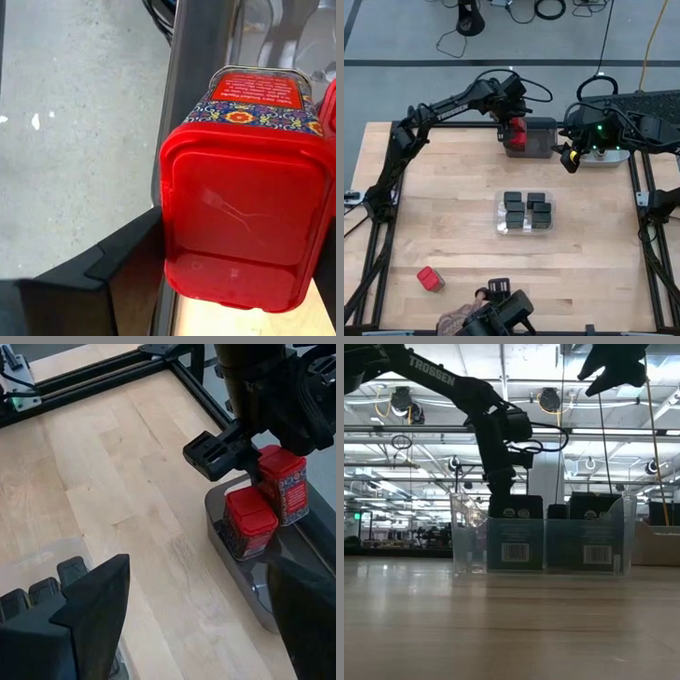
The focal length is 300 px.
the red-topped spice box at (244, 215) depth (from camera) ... 3.2 inches
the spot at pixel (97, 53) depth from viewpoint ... 46.9 inches
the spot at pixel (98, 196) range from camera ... 48.7 inches
